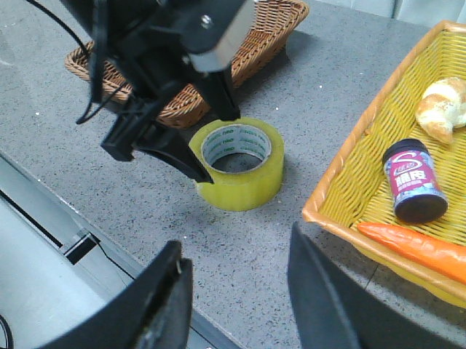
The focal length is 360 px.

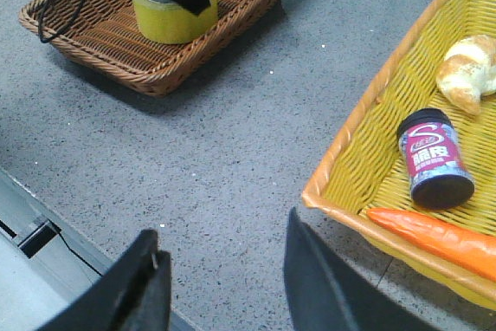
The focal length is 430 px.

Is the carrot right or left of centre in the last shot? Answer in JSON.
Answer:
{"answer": "right"}
